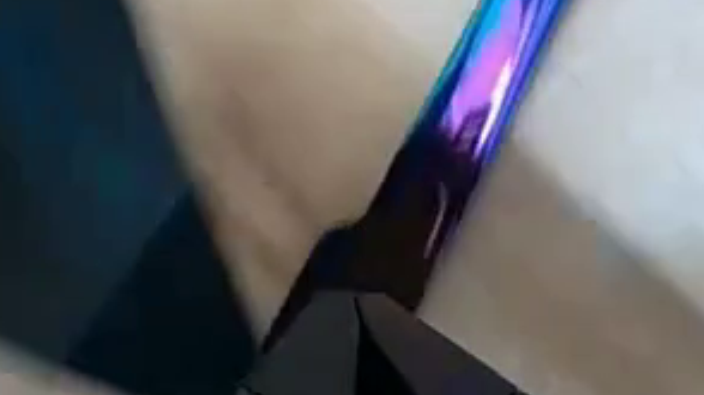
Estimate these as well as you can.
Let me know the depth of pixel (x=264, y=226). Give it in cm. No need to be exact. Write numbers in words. thirteen centimetres
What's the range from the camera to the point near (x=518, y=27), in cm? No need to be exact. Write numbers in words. twelve centimetres
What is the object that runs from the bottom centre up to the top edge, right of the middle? A slim, shiny metal utensil
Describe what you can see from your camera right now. A shiny, slim metal object with blue and purple reflections runs diagonally from the dark gripper tips at the bottom up to the top edge. Behind it is a blurry background of pale beige and whitish areas. A large dark, out-of-focus shape fills much of the left side.
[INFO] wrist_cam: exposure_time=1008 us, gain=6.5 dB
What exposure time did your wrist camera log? 1008 us
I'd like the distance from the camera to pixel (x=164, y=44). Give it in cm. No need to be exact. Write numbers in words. fifteen centimetres
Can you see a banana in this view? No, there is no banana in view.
